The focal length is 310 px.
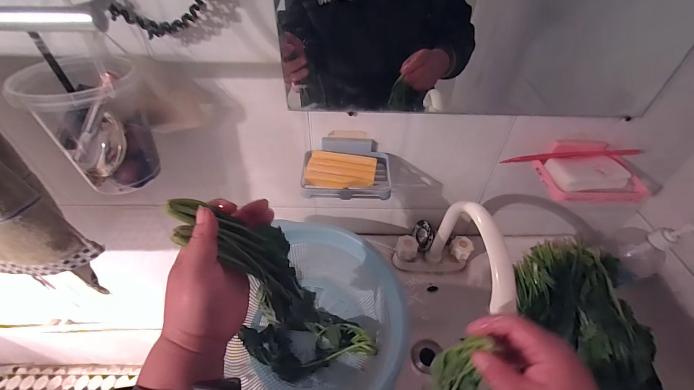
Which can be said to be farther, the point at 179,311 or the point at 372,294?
the point at 372,294

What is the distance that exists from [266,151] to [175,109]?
0.14 metres

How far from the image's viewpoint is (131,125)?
0.38 m

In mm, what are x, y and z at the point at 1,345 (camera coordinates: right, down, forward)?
(-1261, 547, 1148)

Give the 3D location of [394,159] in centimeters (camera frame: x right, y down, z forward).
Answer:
(7.8, -5.8, 52.4)

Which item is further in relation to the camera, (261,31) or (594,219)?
(594,219)

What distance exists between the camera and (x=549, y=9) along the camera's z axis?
2.687 feet

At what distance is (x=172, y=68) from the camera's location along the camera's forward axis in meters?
0.41

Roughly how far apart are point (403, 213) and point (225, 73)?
37.6 centimetres

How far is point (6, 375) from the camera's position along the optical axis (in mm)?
1180

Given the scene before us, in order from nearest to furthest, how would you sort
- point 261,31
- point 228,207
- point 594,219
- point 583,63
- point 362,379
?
point 228,207 → point 261,31 → point 362,379 → point 594,219 → point 583,63

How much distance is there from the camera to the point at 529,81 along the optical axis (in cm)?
96.5

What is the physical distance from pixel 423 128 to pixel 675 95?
34.7 cm

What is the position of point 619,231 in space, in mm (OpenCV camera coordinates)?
(557, 75, 643)

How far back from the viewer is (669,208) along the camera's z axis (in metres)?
0.54

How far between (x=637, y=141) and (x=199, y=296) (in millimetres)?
643

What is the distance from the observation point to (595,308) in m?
0.49

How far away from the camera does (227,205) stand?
290 mm

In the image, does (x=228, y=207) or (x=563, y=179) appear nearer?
(x=228, y=207)

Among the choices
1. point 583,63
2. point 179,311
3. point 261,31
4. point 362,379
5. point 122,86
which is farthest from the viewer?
point 583,63

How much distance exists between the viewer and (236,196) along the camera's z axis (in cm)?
56.2

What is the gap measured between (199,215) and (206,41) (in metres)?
0.24

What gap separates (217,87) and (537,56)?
35.70 inches
